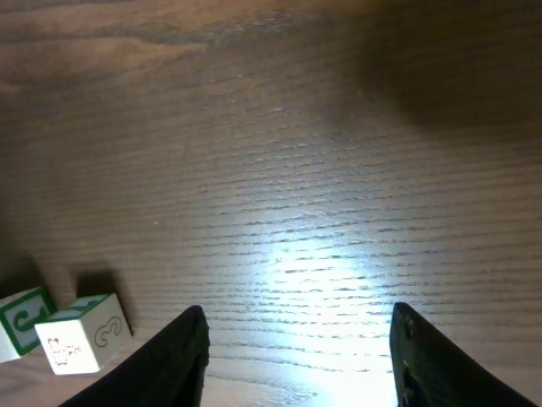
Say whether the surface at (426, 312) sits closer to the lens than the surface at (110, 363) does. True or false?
true
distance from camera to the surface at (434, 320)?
~16.7 cm
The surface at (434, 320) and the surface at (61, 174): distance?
~20.5 cm
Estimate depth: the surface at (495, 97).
~13.8 cm
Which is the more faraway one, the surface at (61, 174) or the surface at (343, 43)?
the surface at (61, 174)
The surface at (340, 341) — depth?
~18.3 cm
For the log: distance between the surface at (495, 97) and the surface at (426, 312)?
~9.8 cm
